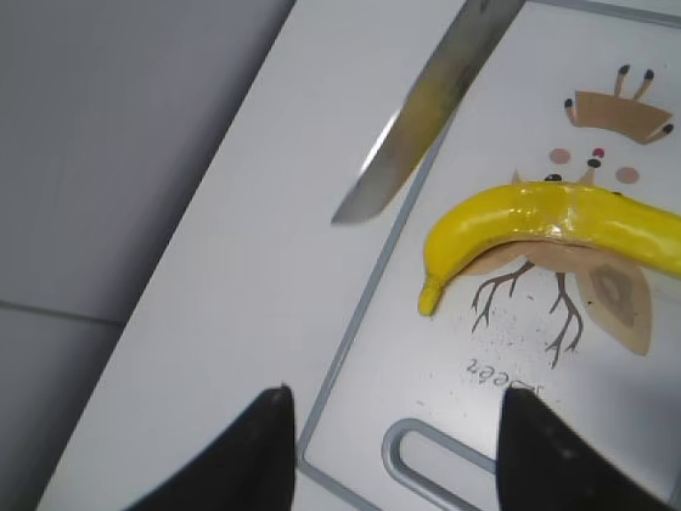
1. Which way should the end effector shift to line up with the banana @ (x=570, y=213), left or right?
right
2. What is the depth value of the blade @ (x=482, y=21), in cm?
43.2
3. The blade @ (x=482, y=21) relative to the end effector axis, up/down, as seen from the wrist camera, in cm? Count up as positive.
9.2
